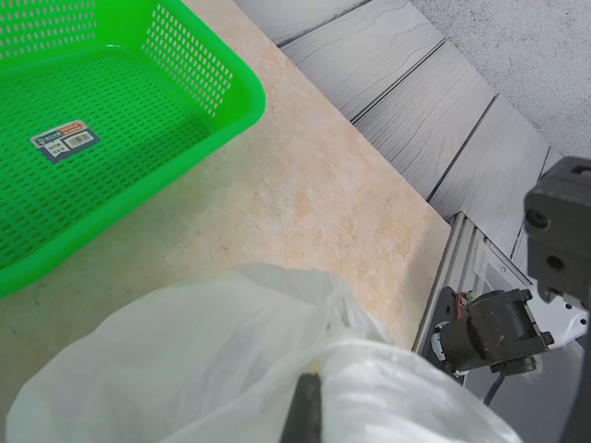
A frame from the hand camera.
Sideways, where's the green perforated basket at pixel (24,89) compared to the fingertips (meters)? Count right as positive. -0.313
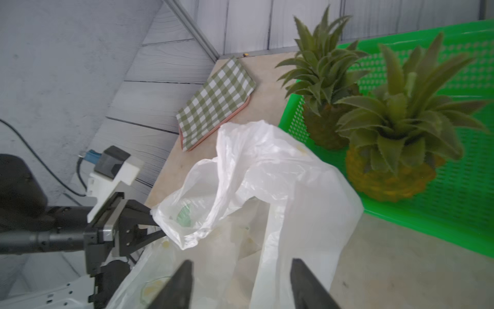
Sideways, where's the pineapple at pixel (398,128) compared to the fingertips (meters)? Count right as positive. 0.138
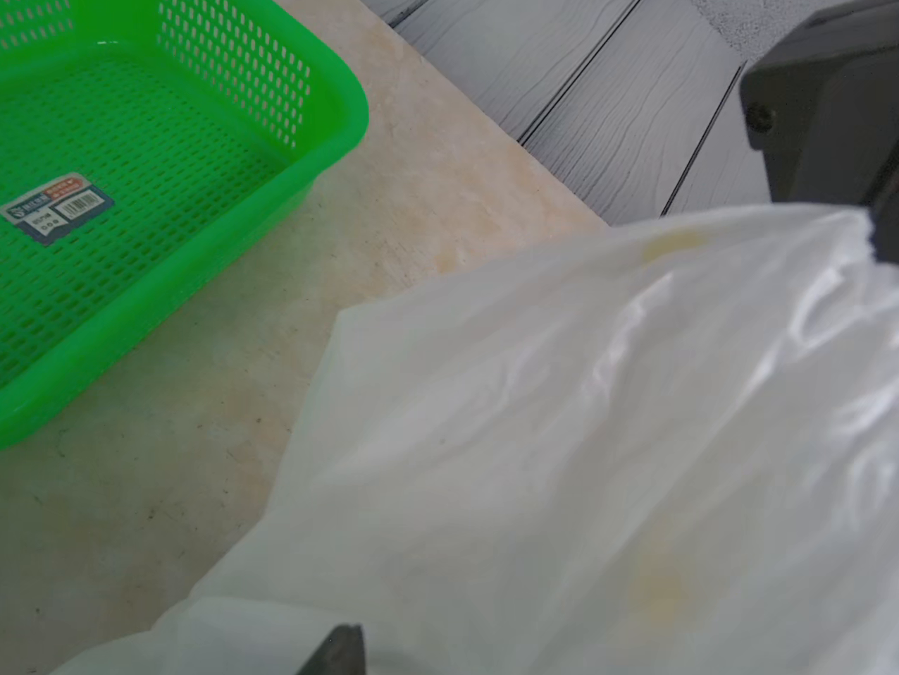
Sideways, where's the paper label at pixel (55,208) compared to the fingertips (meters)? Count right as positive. -0.293
